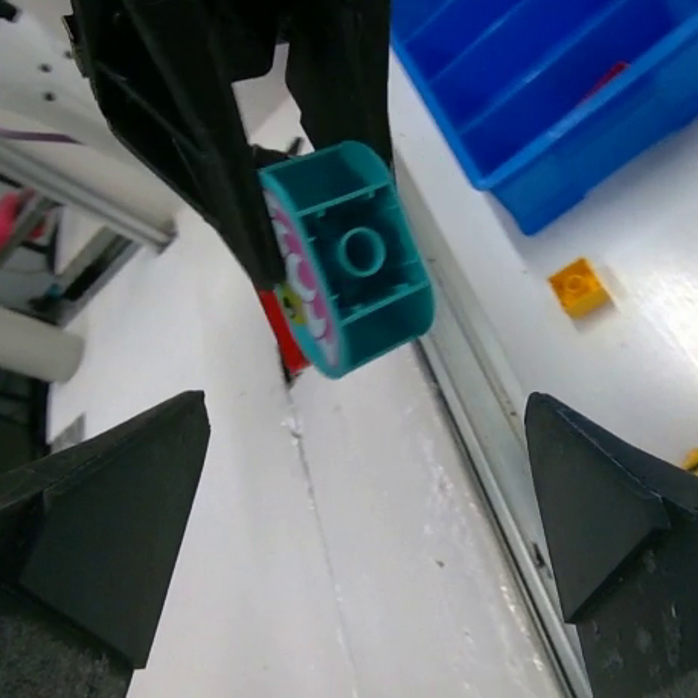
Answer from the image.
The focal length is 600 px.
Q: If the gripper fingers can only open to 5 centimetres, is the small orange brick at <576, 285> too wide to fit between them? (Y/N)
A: N
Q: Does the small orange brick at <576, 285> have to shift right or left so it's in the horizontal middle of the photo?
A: Left
